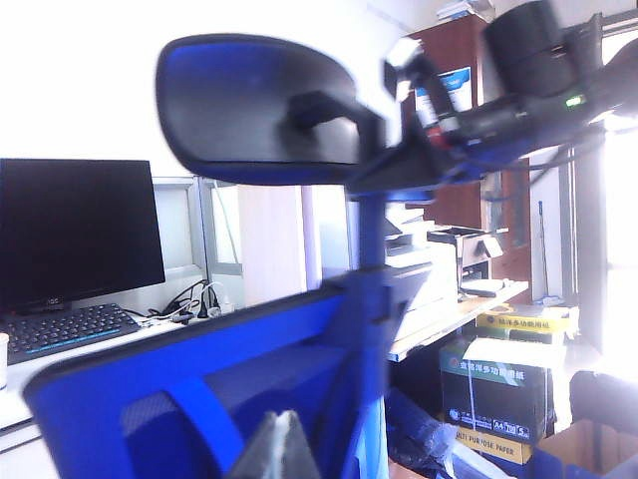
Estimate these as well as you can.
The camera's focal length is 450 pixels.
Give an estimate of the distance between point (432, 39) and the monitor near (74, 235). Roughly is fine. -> 2.0 m
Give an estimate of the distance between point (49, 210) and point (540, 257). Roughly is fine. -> 3.1 m
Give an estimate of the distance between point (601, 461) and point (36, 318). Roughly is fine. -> 1.8 m
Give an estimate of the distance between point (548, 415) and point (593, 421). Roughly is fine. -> 0.2 m
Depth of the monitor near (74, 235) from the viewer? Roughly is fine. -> 1.1 m
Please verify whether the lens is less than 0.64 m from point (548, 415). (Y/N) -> N
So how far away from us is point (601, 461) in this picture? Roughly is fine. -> 1.5 m
